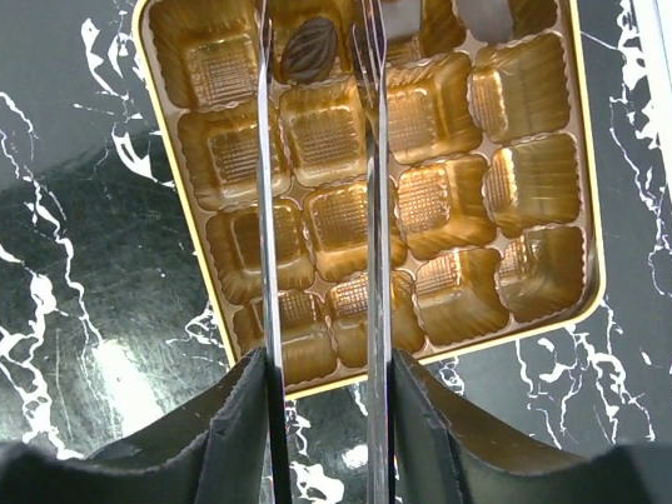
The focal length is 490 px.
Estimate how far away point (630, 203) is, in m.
0.285
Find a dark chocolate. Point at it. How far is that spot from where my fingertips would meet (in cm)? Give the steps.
Where the fingertips would meet: pixel (328, 359), depth ~ 14.9 cm
Dark chocolate: pixel (307, 49), depth ~ 22.9 cm
Ahead = object depth - fingertip depth = 22.9 - 14.9 = 8.0 cm
Right of the fingertips ~ -1.1 cm
Down from the fingertips ~ -13.5 cm
Straight-line distance = sqrt(ahead**2 + right**2 + down**2) = sqrt(8.0**2 + (-1.1)**2 + (-13.5)**2) = 15.7 cm
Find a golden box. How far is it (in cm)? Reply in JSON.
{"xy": [588, 278], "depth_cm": 23.7}
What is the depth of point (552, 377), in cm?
30.3
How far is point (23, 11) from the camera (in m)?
0.232
